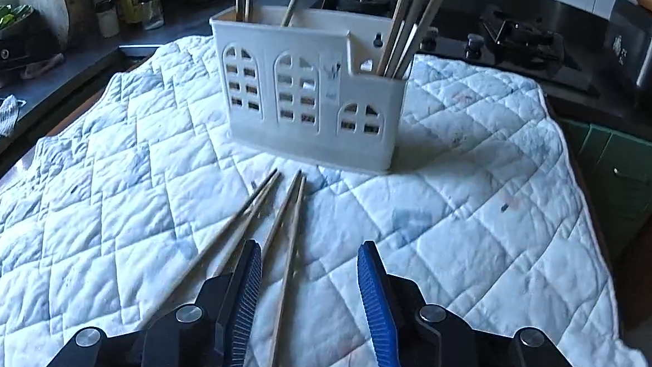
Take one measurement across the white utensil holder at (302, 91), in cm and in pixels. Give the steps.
True size ≈ 15.8 cm
Edge pixels: (292, 157), (314, 9)
Size in the image = sqrt((314 - 292)^2 + (157 - 9)^2) = 150 px
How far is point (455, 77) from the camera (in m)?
0.517
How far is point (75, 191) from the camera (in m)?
0.335
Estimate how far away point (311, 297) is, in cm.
24.6
